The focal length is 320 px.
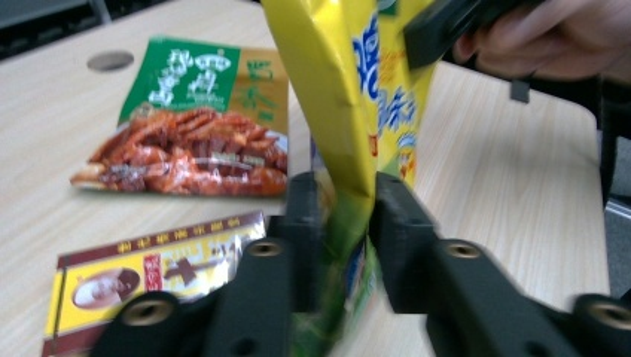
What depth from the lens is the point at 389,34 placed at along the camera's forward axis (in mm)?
133

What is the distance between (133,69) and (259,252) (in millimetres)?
379

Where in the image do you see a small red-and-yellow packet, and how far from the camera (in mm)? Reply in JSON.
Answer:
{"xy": [151, 268], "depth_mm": 186}

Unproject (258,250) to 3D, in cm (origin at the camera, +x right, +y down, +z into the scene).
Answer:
(-1.3, 1.6, 7.2)

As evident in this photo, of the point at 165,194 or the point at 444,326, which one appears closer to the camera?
the point at 444,326

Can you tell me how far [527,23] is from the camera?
16.7 cm

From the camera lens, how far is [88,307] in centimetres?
16.9

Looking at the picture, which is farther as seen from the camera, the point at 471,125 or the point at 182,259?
the point at 471,125

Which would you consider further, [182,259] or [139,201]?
[139,201]

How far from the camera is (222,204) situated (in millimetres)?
248

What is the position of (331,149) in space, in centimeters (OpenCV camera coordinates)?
(0.4, -0.8, 8.3)

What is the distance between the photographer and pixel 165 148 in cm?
26.7

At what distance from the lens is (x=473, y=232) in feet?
0.81

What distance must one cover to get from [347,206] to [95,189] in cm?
24.0

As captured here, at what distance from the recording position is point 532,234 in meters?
0.25

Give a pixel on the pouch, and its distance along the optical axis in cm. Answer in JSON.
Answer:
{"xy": [335, 89], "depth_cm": 7.2}

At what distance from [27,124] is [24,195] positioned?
3.60 inches

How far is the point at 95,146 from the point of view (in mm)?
280

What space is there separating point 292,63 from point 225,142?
0.22m
